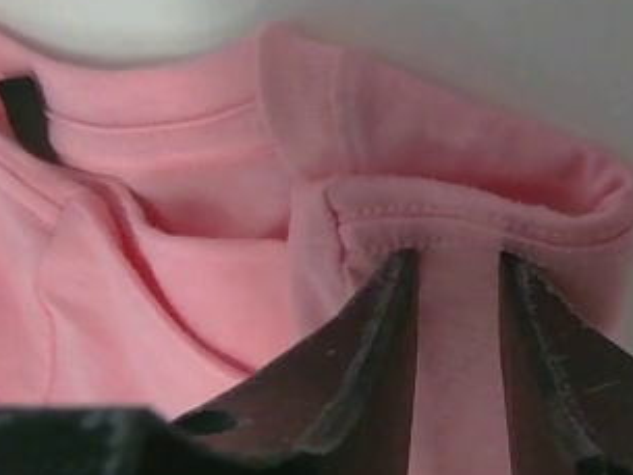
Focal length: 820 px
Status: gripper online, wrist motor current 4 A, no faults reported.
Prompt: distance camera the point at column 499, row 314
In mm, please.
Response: 153 millimetres

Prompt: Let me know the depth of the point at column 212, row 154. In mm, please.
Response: 181 millimetres

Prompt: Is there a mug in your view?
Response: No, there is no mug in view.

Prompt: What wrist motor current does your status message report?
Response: 4 A

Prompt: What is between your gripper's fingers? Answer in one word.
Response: Fabric

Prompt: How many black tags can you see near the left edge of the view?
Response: Just one

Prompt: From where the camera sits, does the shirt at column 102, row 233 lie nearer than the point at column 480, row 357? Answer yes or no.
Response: No

